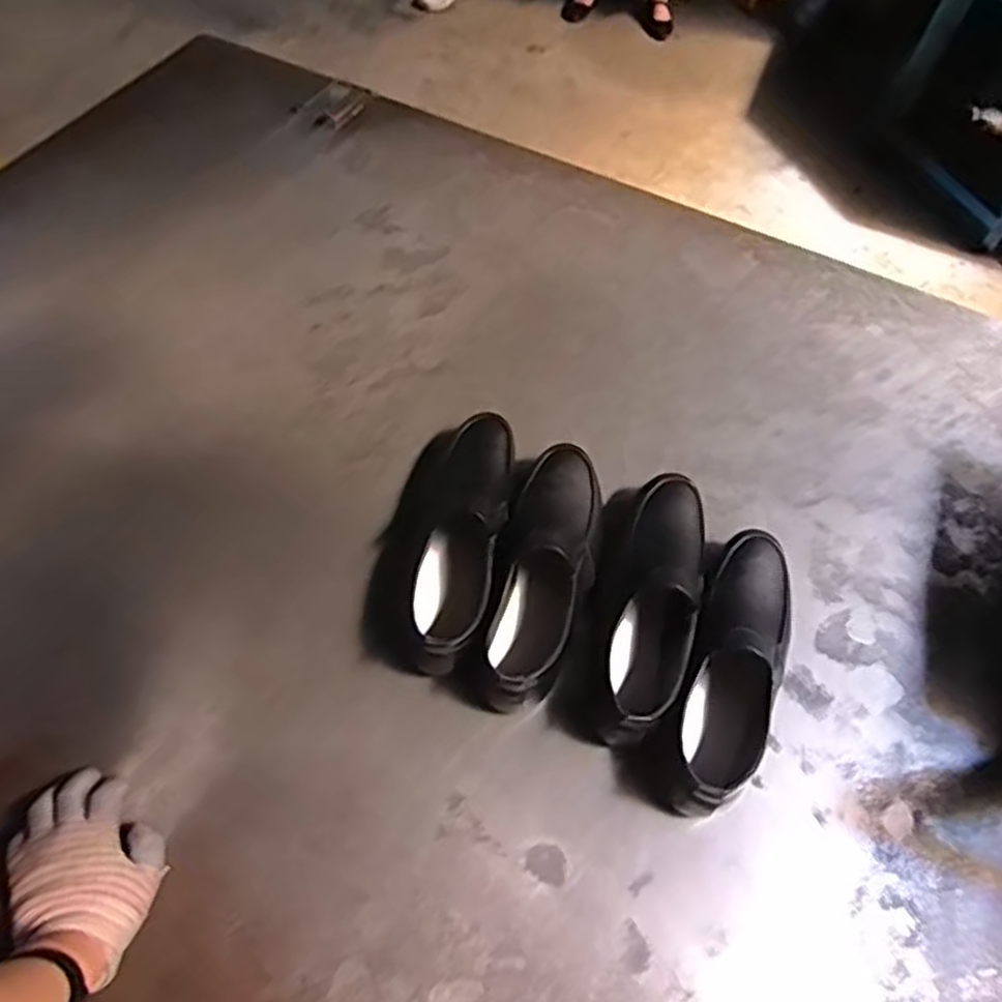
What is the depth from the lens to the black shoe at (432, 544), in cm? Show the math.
Edges: (493, 413), (407, 671)
Actual size across the view ≈ 27.7 cm
Size in the image = √((493 - 407)² + (671 - 413)²) = 272 px
Focal length ≈ 770 px
Depth = focal length × actual size / size in the image = 770 × 27.7 / 272 = 78.4 cm
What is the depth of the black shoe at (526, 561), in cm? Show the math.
Edges: (570, 443), (507, 714)
Actual size across the view ≈ 27.9 cm
Size in the image = √((570 - 507)² + (714 - 443)²) = 278 px
Depth = focal length × actual size / size in the image = 770 × 27.9 / 278 = 77.3 cm
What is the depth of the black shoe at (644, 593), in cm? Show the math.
Edges: (664, 473), (629, 743)
Actual size across the view ≈ 27.0 cm
Size in the image = √((664 - 629)² + (743 - 473)²) = 272 px
Depth = focal length × actual size / size in the image = 770 × 27.0 / 272 = 76.4 cm
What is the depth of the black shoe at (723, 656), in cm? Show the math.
Edges: (776, 539), (671, 813)
Actual size across the view ≈ 27.9 cm
Size in the image = √((776 - 671)² + (813 - 539)²) = 293 px
Depth = focal length × actual size / size in the image = 770 × 27.9 / 293 = 73.3 cm
